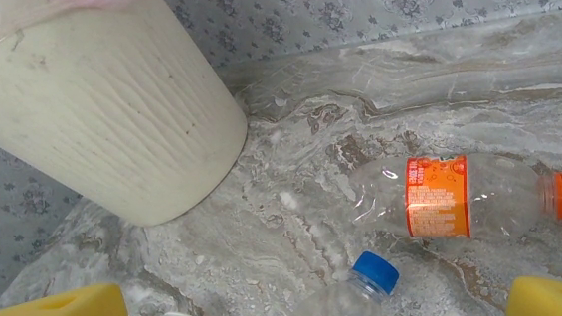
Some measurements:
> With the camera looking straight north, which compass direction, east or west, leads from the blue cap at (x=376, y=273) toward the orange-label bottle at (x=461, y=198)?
east
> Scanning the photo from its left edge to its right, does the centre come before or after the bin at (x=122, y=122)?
after
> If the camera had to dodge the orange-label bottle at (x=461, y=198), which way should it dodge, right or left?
left
